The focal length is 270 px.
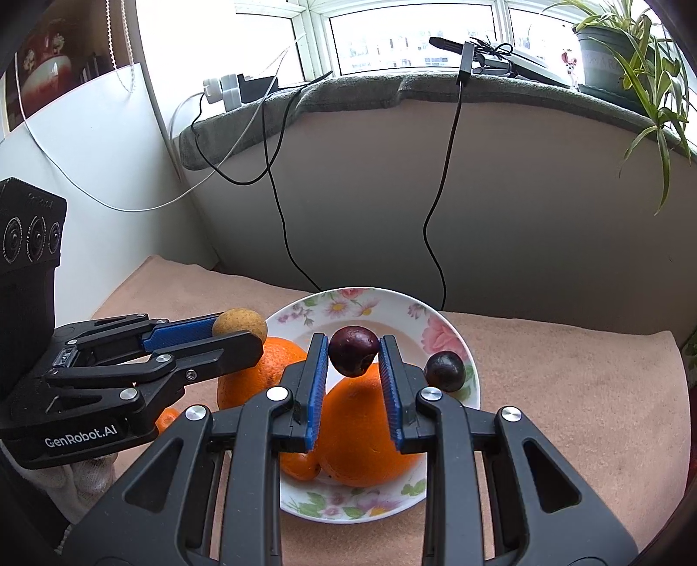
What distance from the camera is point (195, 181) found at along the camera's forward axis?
44.8cm

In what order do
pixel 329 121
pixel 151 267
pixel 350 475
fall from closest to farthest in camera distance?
pixel 350 475 → pixel 329 121 → pixel 151 267

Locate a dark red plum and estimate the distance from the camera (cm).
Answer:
(354, 351), 11.1 cm

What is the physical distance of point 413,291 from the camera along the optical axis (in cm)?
41.7

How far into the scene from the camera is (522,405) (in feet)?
0.490

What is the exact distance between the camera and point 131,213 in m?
0.372

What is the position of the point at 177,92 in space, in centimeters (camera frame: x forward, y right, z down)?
(37.4, -36.0, -38.0)

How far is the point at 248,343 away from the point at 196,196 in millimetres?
492

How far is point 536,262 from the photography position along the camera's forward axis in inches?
11.81

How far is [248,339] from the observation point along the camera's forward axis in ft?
0.389

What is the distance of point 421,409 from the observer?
0.244 ft

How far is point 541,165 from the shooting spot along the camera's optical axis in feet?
0.729

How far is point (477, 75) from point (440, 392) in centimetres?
28.0

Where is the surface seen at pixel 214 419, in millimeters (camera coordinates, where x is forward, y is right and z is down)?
(68, -43, 46)

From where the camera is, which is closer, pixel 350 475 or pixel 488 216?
pixel 350 475

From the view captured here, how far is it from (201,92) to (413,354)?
24.90 inches

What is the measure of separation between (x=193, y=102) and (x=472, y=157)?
1.804ft

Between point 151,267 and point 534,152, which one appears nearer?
point 534,152
